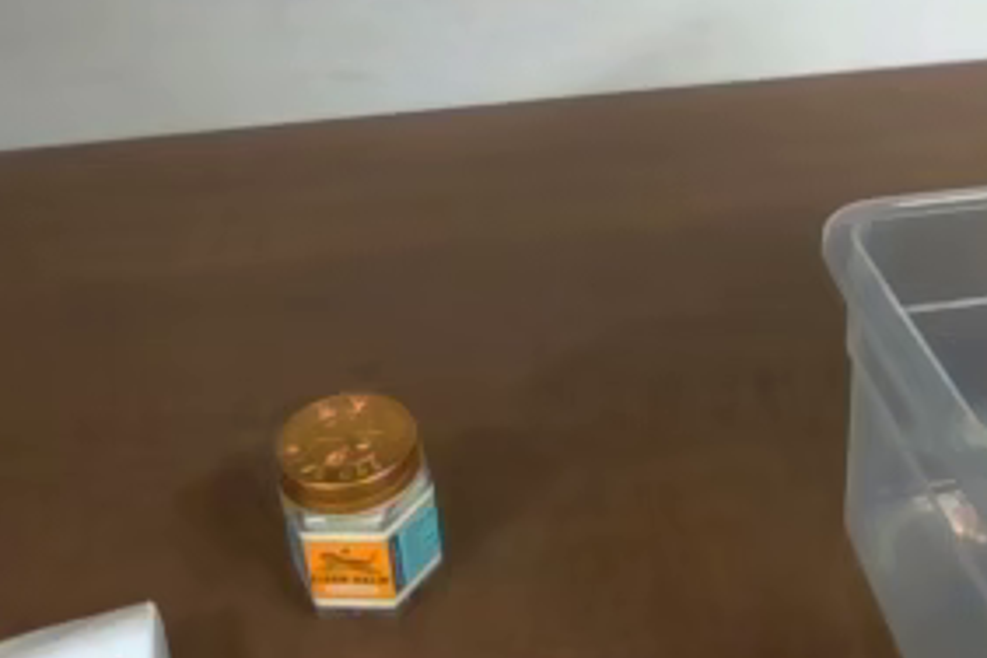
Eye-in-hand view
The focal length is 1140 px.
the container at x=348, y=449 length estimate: 2.4 inches.
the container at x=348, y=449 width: 1.6 inches.
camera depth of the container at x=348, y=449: 12.0 inches.
